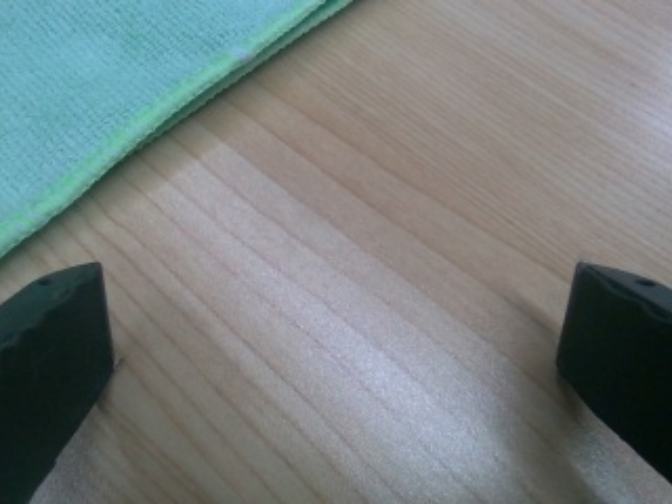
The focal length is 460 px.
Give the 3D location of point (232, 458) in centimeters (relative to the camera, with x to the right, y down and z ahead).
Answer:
(-2.0, 4.0, 8.7)

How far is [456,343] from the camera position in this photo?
0.331ft

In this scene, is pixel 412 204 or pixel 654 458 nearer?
pixel 654 458

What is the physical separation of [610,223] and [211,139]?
0.103 metres

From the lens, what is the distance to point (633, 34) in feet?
0.492

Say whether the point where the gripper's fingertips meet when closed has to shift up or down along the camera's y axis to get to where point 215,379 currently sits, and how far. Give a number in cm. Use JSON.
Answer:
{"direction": "down", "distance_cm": 2.0}

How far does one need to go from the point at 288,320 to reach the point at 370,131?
5.7 cm

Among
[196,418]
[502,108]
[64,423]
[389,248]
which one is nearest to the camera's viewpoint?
[64,423]

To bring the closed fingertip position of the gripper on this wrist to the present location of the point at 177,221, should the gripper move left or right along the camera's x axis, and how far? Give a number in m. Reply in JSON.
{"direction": "left", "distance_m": 0.037}

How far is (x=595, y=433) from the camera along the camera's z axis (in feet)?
0.312

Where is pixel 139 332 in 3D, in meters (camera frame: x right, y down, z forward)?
(-0.043, 0.018, 0.095)

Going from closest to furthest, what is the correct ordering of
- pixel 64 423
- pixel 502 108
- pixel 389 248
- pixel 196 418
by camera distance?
pixel 64 423
pixel 196 418
pixel 389 248
pixel 502 108

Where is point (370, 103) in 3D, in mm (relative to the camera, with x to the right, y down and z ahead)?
(9, -42, 129)

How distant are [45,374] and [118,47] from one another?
9.6cm

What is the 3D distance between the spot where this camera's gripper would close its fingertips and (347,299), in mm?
11

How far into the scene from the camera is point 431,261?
4.29 inches

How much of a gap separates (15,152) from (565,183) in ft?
0.457

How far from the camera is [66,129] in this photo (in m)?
0.109

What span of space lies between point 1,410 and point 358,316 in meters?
0.067

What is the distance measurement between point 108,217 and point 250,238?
3.6cm

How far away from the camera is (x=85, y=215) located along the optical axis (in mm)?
107

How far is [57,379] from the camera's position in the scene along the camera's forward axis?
0.209ft

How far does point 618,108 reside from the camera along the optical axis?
0.135 metres

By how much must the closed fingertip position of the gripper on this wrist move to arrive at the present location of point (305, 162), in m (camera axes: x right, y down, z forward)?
(-0.006, -0.030, 0.006)

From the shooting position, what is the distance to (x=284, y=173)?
0.117 meters

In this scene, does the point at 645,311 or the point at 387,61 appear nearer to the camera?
the point at 645,311
